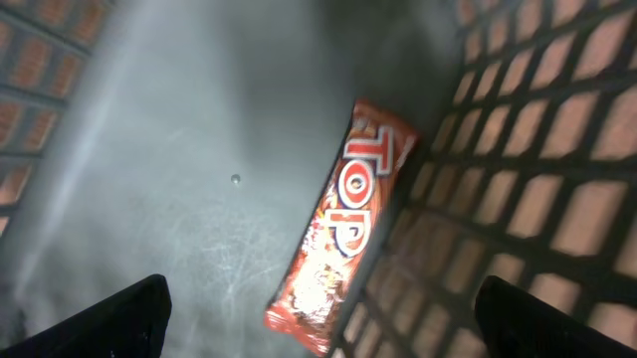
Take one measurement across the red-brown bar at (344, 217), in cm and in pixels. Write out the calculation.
Real size ≈ 17.4 cm
Edges: (294, 335), (390, 114)
Size in pixels = √((390 − 294)² + (335 − 114)²) = 241 px
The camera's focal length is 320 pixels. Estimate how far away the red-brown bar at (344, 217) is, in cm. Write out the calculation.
Depth = focal length × real size ÷ size in pixels = 320 × 17.4 ÷ 241 = 23.1 cm
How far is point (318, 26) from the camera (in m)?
0.224
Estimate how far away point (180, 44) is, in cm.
21.4
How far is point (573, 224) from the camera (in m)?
0.114
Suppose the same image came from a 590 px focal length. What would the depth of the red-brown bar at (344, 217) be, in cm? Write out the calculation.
Depth = focal length × real size ÷ size in pixels = 590 × 17.4 ÷ 241 = 42.6 cm
